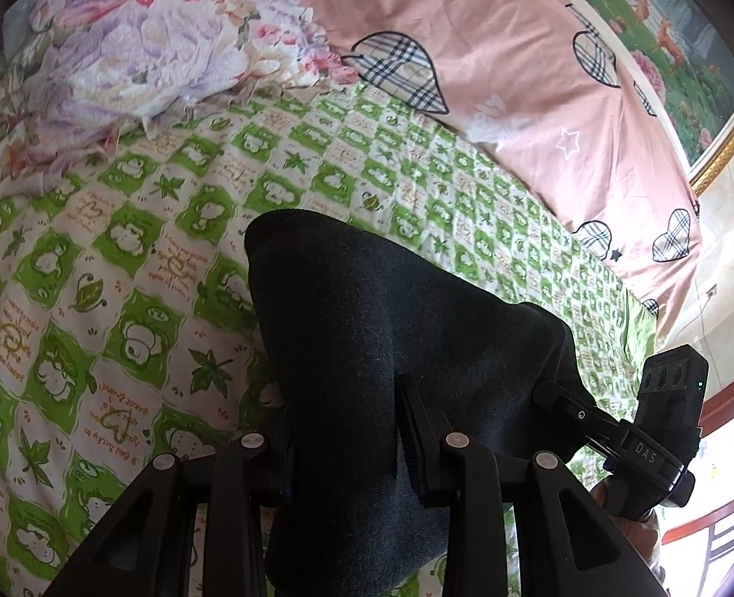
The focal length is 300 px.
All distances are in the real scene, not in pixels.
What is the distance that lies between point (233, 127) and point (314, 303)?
0.721 ft

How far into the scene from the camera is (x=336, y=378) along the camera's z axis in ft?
0.306

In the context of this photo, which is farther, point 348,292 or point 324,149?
point 324,149

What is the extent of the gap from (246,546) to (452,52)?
0.531m

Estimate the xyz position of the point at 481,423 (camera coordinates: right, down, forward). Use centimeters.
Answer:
(5.6, 6.0, 13.1)

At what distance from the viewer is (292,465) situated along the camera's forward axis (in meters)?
0.075

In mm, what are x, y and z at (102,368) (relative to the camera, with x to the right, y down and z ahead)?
(-129, 34, 104)

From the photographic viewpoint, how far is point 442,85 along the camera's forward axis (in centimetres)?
38.3

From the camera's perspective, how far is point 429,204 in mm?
323

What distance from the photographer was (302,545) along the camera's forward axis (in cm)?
6.8

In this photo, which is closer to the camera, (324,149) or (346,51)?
(324,149)

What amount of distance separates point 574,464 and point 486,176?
42.8 cm

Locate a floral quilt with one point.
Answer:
[129, 72]

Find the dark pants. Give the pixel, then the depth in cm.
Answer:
(376, 329), 10.9 cm

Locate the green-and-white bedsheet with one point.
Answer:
(115,294)

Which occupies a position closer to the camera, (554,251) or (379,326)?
(379,326)

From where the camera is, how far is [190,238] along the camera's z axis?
0.542 feet

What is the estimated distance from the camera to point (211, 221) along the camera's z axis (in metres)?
0.178

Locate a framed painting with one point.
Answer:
(681, 48)

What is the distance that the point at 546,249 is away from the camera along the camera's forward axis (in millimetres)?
459

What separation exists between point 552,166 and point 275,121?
462 millimetres
